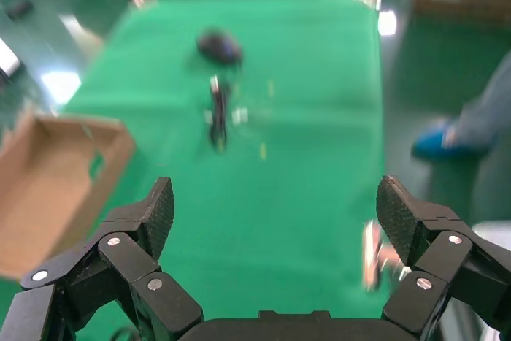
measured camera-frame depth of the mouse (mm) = 603
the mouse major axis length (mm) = 92
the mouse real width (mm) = 61
